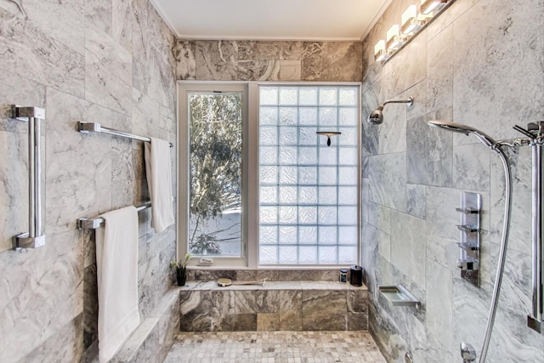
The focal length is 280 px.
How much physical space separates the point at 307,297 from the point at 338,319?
31cm

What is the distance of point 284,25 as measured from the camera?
7.03ft

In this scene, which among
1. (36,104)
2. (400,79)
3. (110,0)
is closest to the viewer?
(36,104)

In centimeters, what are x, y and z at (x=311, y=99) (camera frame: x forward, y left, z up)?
(243, -35, 72)

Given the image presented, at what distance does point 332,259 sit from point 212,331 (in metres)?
1.17

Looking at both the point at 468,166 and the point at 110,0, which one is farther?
the point at 110,0

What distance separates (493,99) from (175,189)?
2188mm

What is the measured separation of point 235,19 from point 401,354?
252cm

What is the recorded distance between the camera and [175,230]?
2400mm

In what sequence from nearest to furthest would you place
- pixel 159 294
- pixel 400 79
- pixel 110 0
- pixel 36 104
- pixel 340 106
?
pixel 36 104, pixel 110 0, pixel 400 79, pixel 159 294, pixel 340 106

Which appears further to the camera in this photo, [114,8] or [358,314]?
[358,314]

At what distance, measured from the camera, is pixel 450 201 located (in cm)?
125

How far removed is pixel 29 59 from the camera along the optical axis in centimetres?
92

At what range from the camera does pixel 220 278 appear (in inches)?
93.8

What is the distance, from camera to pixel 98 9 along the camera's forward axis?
1.28 m

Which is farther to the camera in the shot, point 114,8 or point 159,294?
point 159,294

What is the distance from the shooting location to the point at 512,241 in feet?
3.01

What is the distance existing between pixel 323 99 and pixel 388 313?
1.73 meters

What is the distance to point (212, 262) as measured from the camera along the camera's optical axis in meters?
2.44

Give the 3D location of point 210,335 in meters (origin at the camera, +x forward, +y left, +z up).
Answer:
(2.20, 0.49, -1.22)

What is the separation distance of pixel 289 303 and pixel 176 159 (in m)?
1.54

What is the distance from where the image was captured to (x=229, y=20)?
2.09 m

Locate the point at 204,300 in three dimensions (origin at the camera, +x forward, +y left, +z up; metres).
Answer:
(2.23, 0.54, -0.96)
